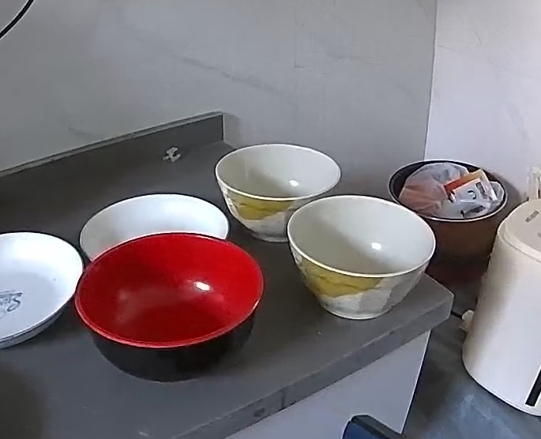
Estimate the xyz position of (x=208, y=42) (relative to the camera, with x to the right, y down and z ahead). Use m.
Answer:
(-0.091, -0.282, 0.904)

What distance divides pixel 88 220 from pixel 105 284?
0.816ft

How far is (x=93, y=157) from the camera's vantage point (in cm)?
85.1

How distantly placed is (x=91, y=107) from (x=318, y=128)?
1.502ft

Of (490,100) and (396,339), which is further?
(490,100)

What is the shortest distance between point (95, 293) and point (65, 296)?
0.097 metres

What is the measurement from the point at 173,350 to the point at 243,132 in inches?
24.71

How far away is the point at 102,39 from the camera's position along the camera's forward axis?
79.6 centimetres

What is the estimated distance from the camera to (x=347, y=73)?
110.7 centimetres

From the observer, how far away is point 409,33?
3.819 ft

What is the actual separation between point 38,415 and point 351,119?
868mm

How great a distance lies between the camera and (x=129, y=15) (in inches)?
31.77

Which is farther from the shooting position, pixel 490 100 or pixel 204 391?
pixel 490 100

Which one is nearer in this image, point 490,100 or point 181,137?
point 181,137

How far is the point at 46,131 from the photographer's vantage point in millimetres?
805

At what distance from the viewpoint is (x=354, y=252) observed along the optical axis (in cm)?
65.8

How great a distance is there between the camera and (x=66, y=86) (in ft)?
2.612

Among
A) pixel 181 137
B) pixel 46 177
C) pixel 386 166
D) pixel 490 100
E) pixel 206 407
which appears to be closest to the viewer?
pixel 206 407

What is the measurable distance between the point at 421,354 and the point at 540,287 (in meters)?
0.198

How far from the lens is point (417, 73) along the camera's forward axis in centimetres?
122.6

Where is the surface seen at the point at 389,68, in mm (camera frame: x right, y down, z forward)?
(252, -309, 1169)

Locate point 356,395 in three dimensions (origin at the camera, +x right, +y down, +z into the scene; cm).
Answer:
(9.7, 18.5, 60.9)

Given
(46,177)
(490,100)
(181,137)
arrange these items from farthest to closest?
(490,100), (181,137), (46,177)
